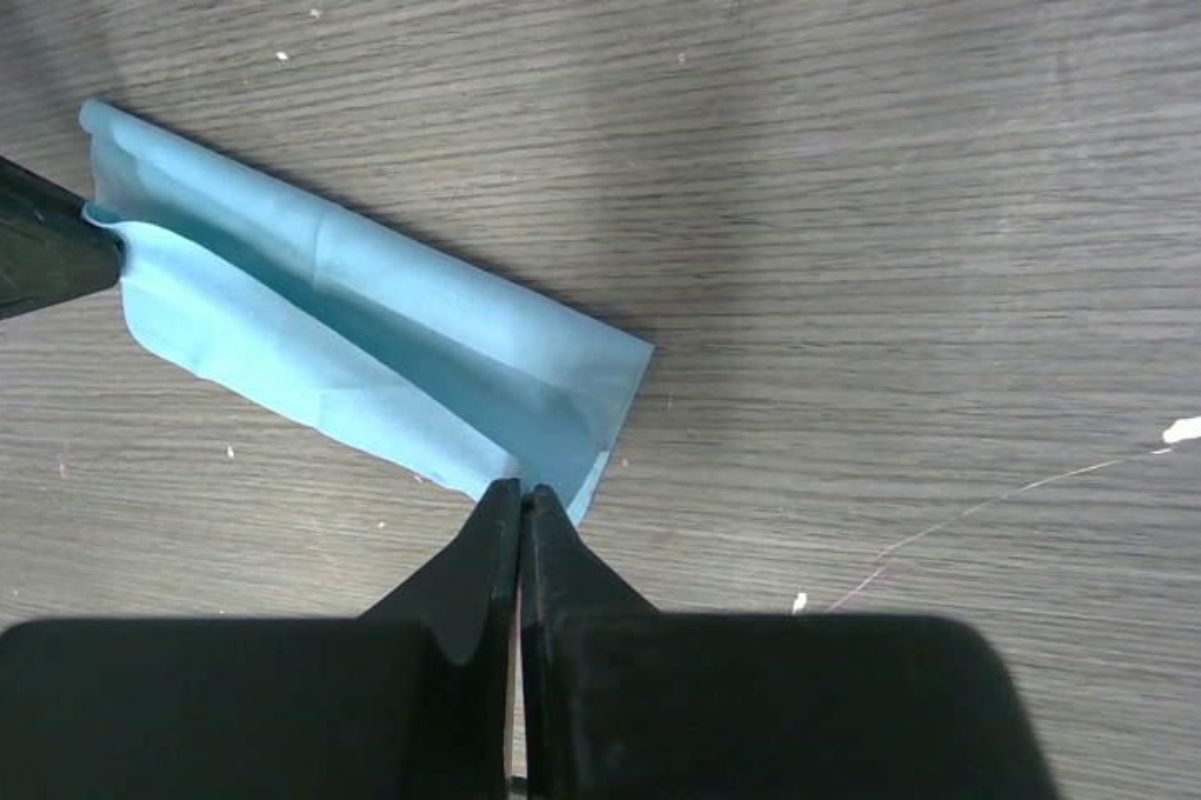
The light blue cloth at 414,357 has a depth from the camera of 16 centimeters.
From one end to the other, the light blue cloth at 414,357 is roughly 13 centimeters.
